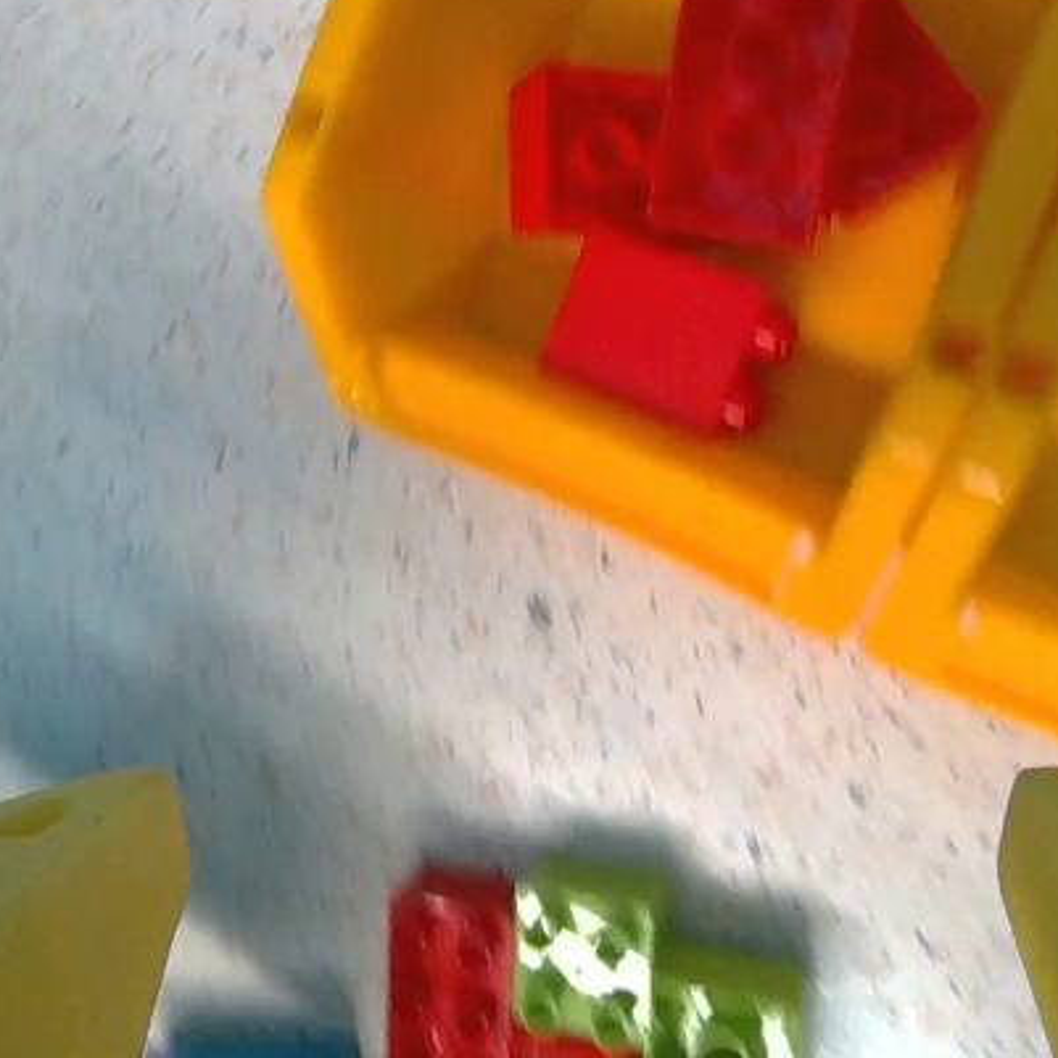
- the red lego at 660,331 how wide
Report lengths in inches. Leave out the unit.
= 1.6
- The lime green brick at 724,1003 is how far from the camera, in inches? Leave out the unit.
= 8.4
